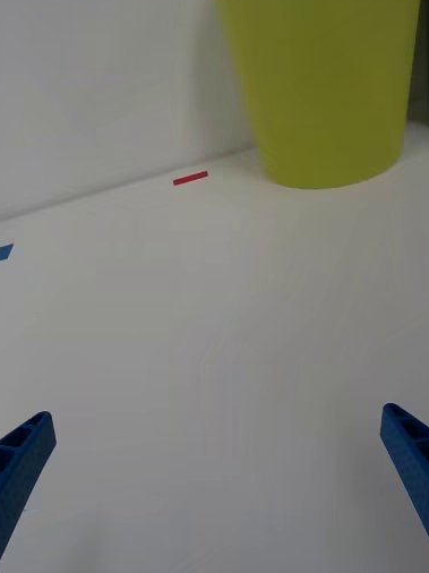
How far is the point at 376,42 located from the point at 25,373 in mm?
399

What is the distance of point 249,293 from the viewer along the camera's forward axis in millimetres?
358

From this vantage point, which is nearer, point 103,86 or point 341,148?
point 341,148

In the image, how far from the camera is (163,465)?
253 mm

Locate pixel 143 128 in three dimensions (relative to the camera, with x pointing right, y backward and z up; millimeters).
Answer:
(-92, -581, 205)

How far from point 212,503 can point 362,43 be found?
0.374 metres

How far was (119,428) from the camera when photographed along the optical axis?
281 millimetres

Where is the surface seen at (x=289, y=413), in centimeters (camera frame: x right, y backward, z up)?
(4.4, -26.0, -7.5)

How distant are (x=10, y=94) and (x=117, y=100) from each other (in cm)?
12.4

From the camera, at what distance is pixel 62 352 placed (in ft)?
1.166

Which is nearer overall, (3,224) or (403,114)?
(403,114)

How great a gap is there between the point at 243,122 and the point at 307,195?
18.9cm

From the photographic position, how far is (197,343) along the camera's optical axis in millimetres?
327

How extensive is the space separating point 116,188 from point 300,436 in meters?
0.468

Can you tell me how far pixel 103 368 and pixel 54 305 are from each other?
4.58 inches

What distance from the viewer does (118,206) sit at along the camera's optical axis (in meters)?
0.563

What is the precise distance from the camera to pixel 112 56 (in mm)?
522

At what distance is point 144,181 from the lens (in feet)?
2.004

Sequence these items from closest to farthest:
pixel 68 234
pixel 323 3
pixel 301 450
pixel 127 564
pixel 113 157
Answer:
1. pixel 127 564
2. pixel 301 450
3. pixel 323 3
4. pixel 68 234
5. pixel 113 157

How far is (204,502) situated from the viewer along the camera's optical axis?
23.0 cm

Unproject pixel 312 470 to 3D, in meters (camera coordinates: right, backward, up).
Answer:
(0.052, -0.230, -0.097)

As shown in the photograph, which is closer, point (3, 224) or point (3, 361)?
point (3, 361)

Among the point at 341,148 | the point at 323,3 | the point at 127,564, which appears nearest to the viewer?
the point at 127,564
